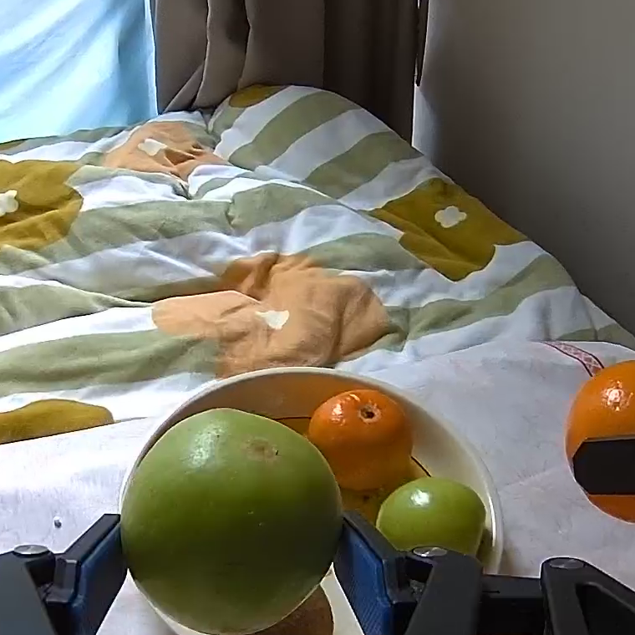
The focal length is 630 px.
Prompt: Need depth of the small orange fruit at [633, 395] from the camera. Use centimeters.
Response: 17.2 cm.

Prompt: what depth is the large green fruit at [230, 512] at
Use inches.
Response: Close to 4.7 in.

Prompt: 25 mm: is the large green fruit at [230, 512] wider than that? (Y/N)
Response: Y

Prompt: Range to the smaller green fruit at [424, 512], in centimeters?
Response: The smaller green fruit at [424, 512] sits about 27.9 cm away.

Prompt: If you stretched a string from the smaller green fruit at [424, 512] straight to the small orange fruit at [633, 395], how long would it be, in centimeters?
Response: Around 12.7 cm, point to point.

